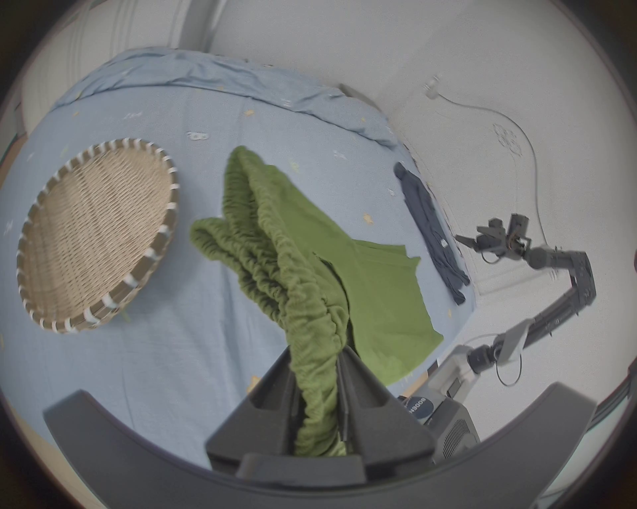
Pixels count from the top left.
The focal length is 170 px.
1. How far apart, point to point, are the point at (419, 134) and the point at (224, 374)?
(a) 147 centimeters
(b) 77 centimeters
a
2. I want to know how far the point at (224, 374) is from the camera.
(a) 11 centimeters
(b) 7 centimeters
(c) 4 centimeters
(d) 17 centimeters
d
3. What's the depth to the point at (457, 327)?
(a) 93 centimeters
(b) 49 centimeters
b
